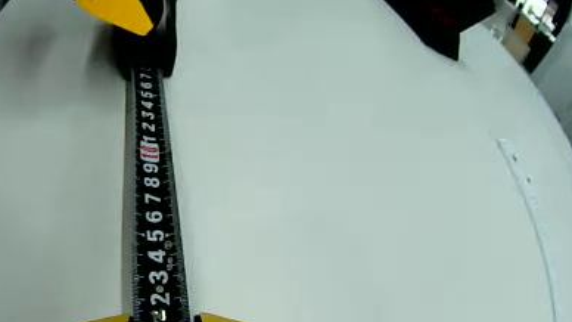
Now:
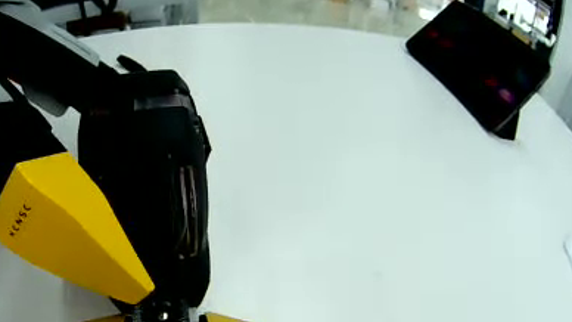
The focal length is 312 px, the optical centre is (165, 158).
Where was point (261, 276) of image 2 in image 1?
[211, 73]
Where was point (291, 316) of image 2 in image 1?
[229, 94]
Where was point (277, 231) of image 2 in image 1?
[225, 54]
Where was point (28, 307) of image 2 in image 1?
[59, 88]
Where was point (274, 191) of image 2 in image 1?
[226, 37]
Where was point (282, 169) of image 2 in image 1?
[234, 27]
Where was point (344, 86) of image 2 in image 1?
out of view
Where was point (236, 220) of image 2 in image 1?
[198, 47]
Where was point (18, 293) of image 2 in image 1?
[52, 82]
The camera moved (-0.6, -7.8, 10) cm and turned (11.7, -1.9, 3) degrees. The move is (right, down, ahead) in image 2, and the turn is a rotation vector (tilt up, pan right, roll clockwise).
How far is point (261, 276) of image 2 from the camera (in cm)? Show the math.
Same point in image 1: (211, 73)
Lens distortion: too large to triangulate
Depth: about 14.1 cm
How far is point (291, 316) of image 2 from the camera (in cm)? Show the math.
Same point in image 1: (229, 94)
Lens distortion: too large to triangulate
Depth: about 12.4 cm
